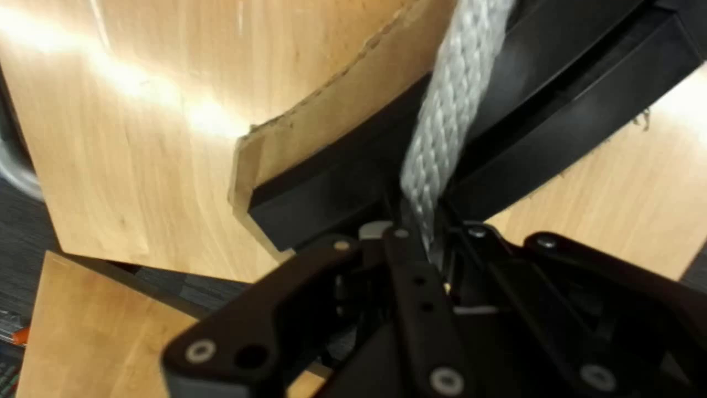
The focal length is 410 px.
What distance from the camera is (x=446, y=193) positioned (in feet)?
0.513

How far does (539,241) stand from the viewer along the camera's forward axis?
0.401ft

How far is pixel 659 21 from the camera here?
5.14 inches

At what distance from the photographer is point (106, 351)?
0.796 metres

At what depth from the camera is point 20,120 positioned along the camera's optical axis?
11.99 inches

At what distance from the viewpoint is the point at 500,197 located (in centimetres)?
15.8

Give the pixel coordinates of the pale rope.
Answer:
(453, 100)

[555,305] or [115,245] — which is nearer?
[555,305]

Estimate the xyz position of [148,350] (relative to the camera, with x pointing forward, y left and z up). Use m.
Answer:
(0.780, 0.396, -0.289)

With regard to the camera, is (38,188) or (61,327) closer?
(38,188)

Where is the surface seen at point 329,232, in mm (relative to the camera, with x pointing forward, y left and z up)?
(168, 10, -13)

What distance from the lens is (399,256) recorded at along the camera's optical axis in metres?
0.111

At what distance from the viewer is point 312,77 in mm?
268

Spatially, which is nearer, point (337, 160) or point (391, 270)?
point (391, 270)

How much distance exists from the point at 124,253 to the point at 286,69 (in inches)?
9.09

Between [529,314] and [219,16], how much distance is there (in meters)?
0.249

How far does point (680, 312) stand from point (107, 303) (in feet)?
2.756

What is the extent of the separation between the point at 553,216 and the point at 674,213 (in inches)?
2.87
